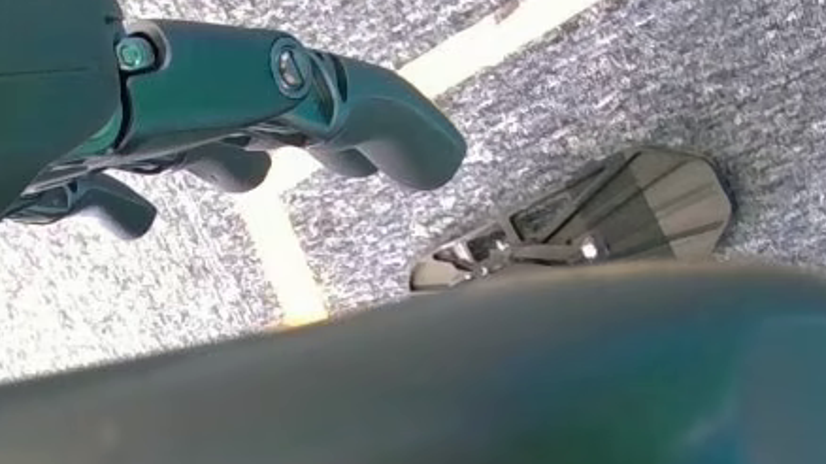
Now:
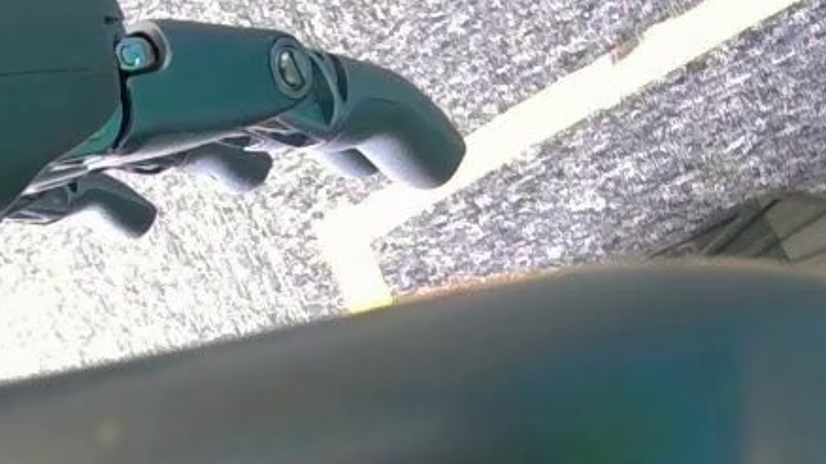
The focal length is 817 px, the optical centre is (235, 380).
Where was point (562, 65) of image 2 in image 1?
[452, 24]
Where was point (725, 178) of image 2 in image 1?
[596, 132]
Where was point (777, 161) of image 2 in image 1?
[641, 117]
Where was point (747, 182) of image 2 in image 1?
[616, 136]
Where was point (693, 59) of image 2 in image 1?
[566, 20]
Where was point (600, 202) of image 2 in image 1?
[488, 155]
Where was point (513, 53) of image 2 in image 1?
[407, 12]
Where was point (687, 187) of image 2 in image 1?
[564, 141]
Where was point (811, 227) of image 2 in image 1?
[668, 178]
